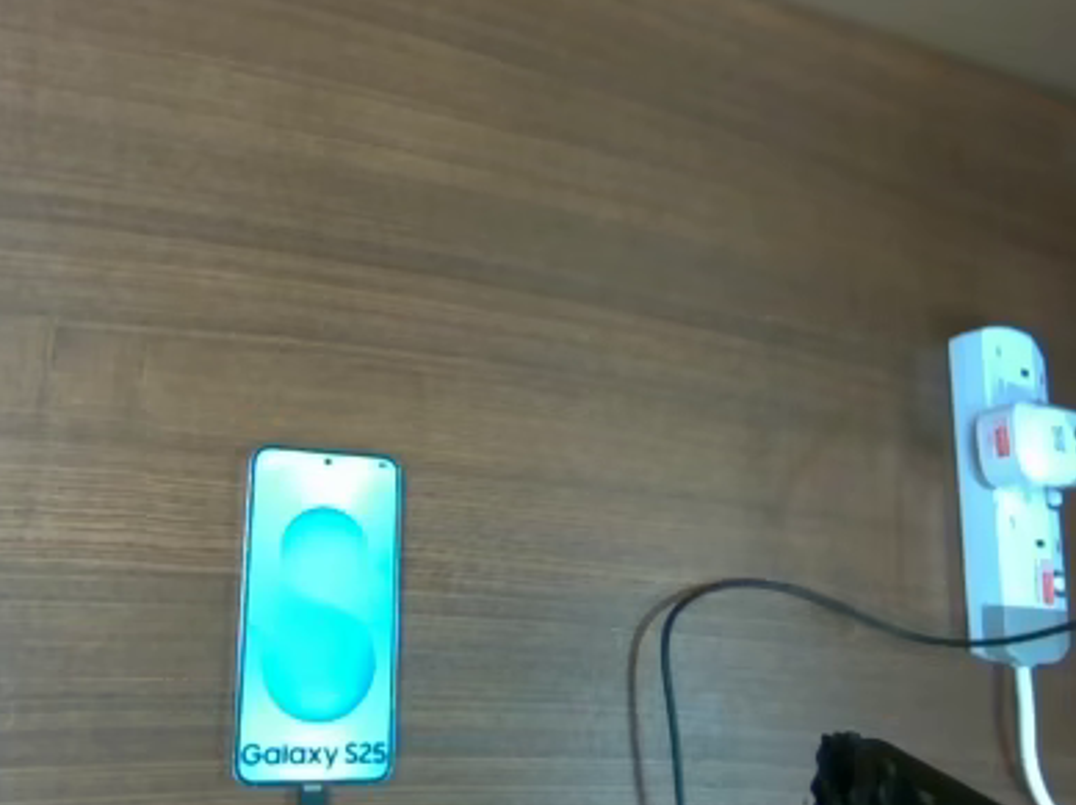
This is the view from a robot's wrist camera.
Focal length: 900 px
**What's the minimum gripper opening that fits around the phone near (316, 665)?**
0.071 m.

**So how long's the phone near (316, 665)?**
0.144 m.

